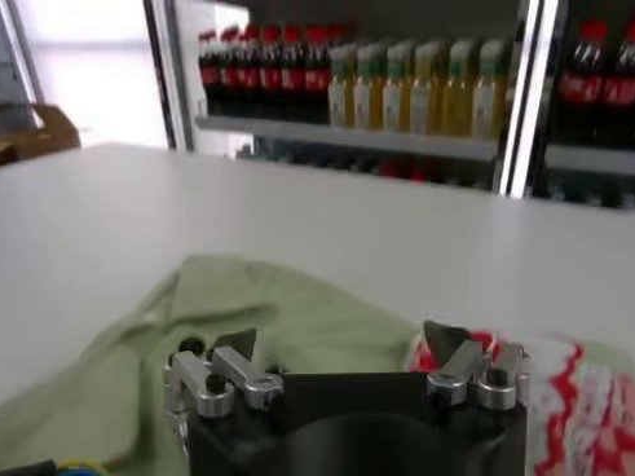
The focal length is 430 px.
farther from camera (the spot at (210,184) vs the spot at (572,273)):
spot at (210,184)
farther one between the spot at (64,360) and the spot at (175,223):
spot at (175,223)
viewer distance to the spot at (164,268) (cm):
38.9
